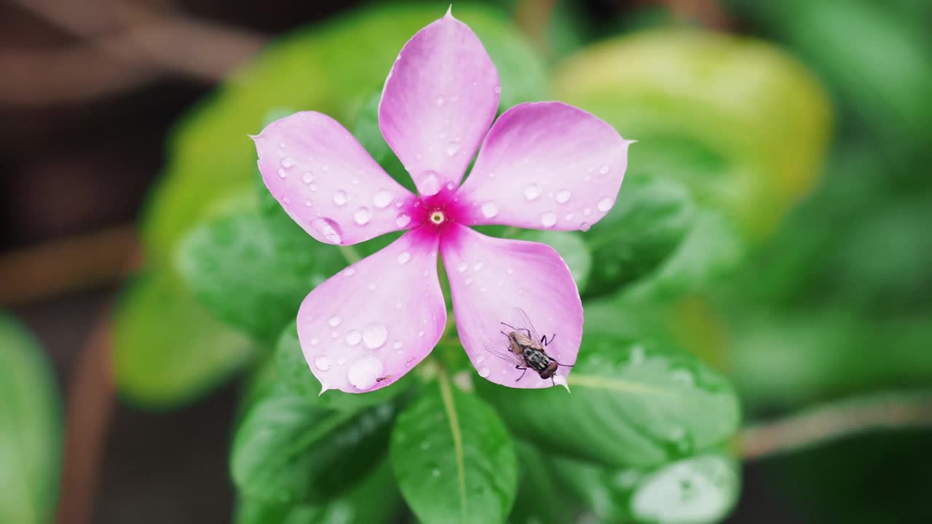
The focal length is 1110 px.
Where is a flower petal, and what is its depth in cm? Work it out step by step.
Position in the image: (438, 103)
Edge pixels: (425, 195), (453, 17)
Apparent size = sqrt((453 - 425)^2 + (195 - 17)^2) = 180 px
Actual size ≈ 1.9 cm
Depth = focal length * actual size / apparent size = 1110 * 1.9 / 180 = 11.7 cm
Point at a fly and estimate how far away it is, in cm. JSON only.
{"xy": [528, 348], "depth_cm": 11.3}
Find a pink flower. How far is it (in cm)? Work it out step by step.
Position in the image: (442, 216)
Edge pixels: (322, 381), (526, 105)
Apparent size = sqrt((526 - 322)^2 + (381 - 105)^2) = 343 px
Actual size ≈ 3.6 cm
Depth = focal length * actual size / apparent size = 1110 * 3.6 / 343 = 11.7 cm
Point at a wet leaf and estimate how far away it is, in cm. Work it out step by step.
Position in the image: (625, 403)
Edge pixels: (483, 395), (736, 401)
Apparent size = sqrt((736 - 483)^2 + (401 - 395)^2) = 253 px
Actual size ≈ 3.2 cm
Depth = focal length * actual size / apparent size = 1110 * 3.2 / 253 = 14.0 cm
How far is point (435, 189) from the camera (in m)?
0.121
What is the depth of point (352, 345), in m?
0.111
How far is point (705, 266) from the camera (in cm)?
17.3
